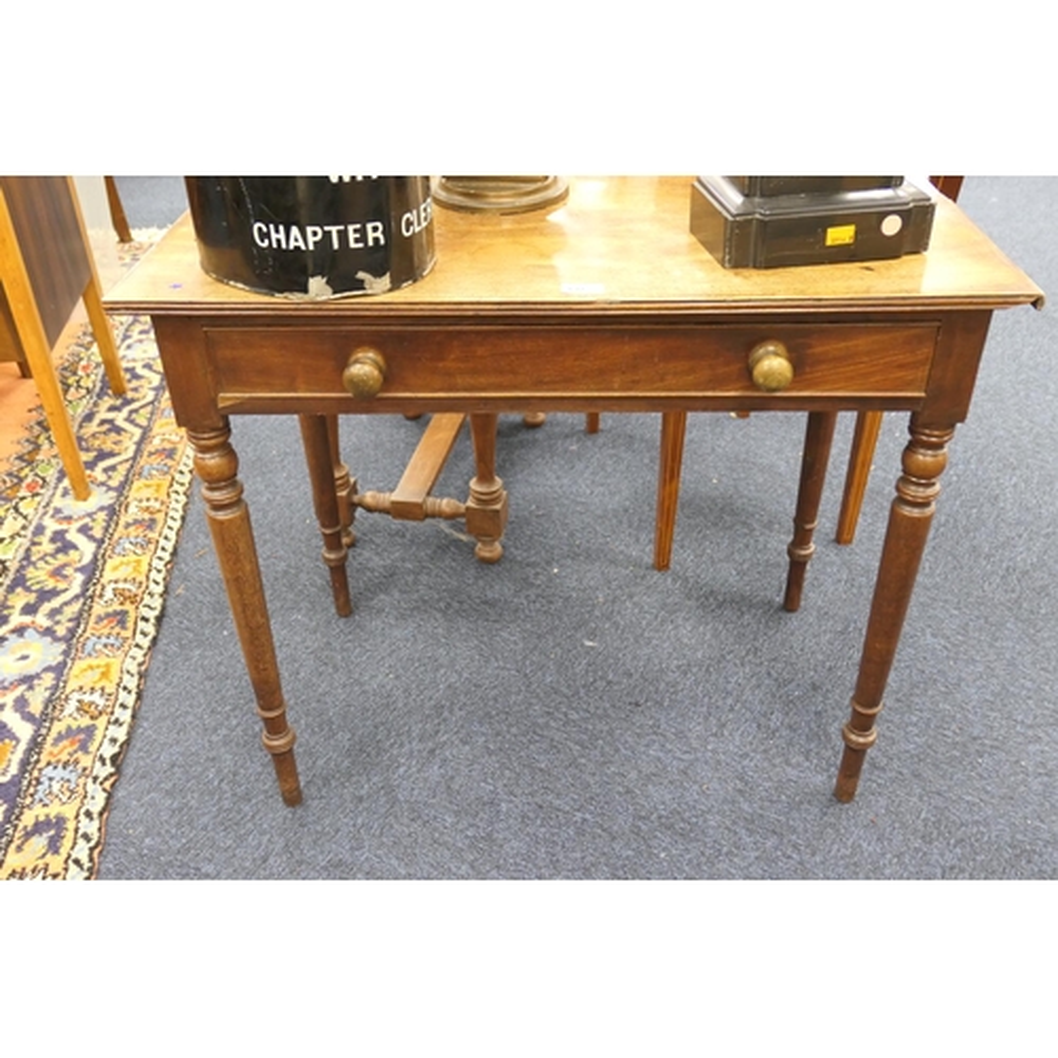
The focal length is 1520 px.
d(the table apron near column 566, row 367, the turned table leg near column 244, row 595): 0.5 meters
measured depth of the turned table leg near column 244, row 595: 1.8 meters
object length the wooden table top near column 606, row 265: 0.9 meters
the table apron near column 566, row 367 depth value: 1.6 meters
